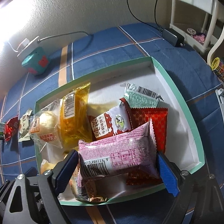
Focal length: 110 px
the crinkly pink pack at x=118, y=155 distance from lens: 9.4 centimetres
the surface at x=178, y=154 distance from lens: 14.3 centimetres
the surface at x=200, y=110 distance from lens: 16.3 centimetres
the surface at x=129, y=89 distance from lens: 17.3 centimetres
